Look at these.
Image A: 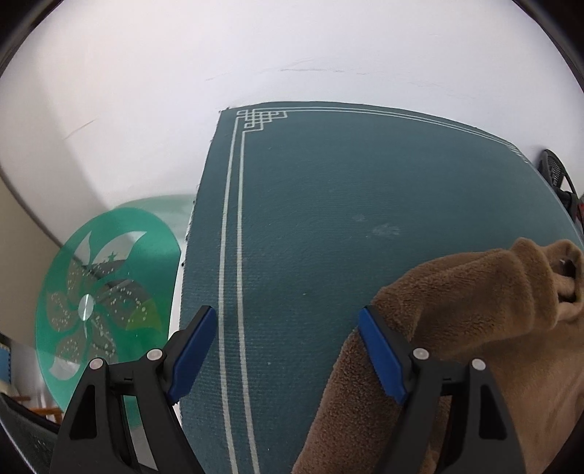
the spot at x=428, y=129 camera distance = 0.271 metres
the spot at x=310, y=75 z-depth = 0.264 metres
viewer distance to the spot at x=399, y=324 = 0.102 metres
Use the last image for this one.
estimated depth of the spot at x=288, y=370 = 0.106 metres
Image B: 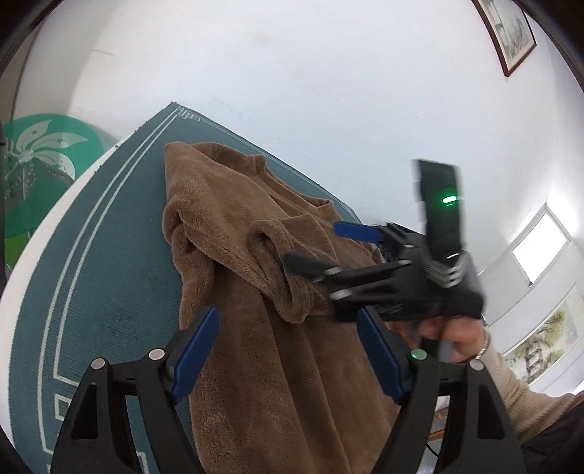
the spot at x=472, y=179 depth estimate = 0.847 metres
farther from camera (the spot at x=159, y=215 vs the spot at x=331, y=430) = the spot at x=159, y=215
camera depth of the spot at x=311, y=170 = 0.761 metres
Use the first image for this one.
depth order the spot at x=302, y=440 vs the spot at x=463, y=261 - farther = the spot at x=463, y=261
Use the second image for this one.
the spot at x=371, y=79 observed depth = 0.519 metres
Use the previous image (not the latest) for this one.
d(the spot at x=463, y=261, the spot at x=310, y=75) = 0.315 metres
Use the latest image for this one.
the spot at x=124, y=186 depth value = 0.216 metres
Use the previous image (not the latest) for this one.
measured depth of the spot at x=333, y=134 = 0.237 metres
